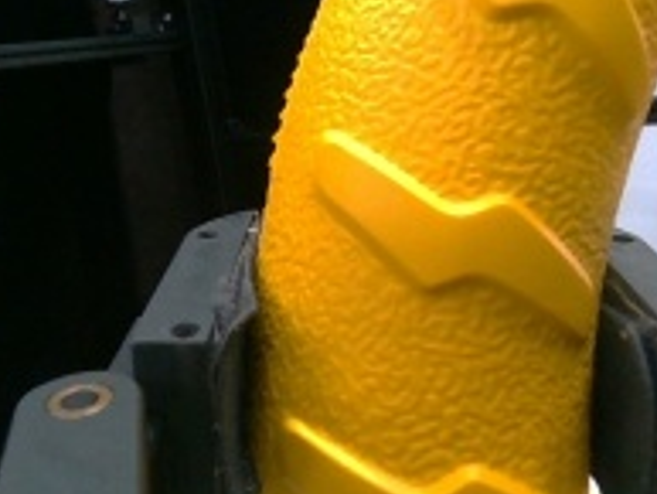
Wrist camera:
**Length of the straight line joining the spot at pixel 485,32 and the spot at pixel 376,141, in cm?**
1.4 centimetres

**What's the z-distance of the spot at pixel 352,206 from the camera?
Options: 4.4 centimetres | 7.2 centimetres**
7.2 centimetres

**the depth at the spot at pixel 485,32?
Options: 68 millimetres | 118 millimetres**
68 millimetres

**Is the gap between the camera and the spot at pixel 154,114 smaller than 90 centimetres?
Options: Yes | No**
No

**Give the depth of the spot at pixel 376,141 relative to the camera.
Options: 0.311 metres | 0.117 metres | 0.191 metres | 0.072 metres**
0.072 metres

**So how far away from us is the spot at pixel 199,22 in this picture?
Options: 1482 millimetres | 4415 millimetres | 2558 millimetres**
1482 millimetres

